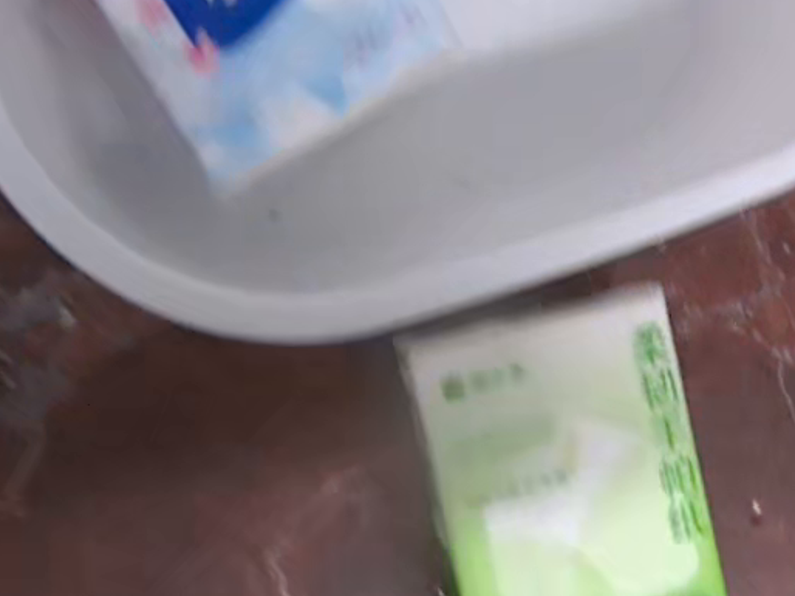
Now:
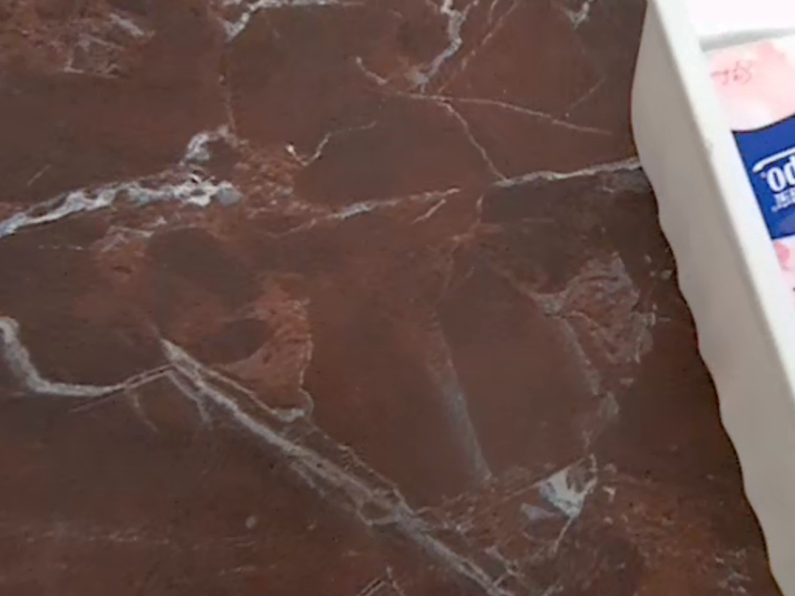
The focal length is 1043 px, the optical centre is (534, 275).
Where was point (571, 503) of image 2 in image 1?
out of view
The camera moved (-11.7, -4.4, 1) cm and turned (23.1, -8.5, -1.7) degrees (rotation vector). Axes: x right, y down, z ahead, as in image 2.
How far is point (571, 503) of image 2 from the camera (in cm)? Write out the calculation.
Match in image 1: out of view, so can't triangulate
Depth by eye ≈ 22.3 cm
